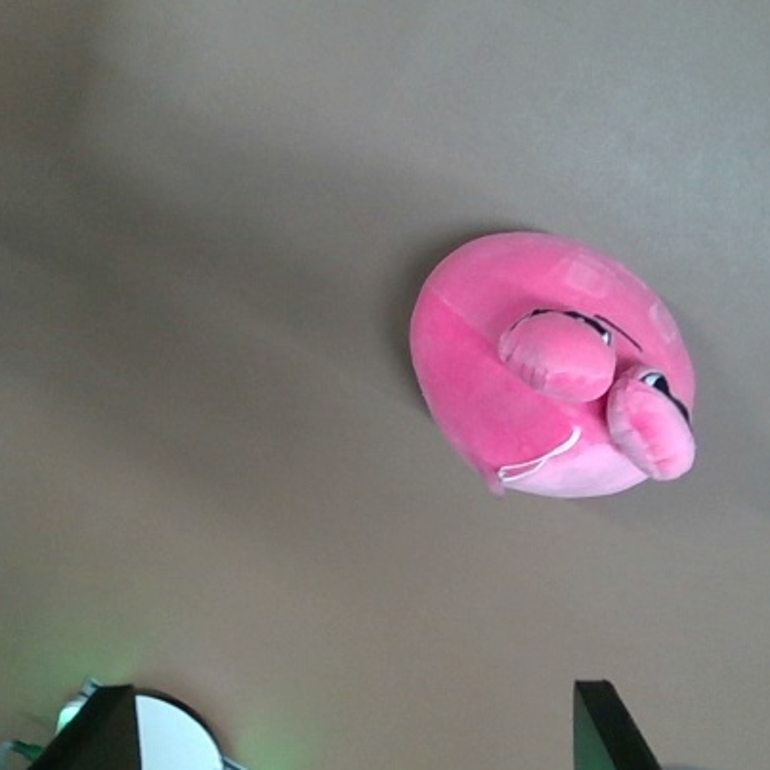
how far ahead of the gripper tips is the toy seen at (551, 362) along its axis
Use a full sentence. In the gripper's forward direction, the gap from the tips to the toy seen at (551, 362) measures 19 cm.
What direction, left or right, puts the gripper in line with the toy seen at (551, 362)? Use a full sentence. Horizontally, the toy seen at (551, 362) is offset from the gripper to the right.
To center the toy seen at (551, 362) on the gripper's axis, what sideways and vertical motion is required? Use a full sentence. In the gripper's own frame, pointing the fingers straight at the toy seen at (551, 362) calls for a shift of 8 cm right and 7 cm up.
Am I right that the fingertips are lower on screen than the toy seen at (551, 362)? Yes.
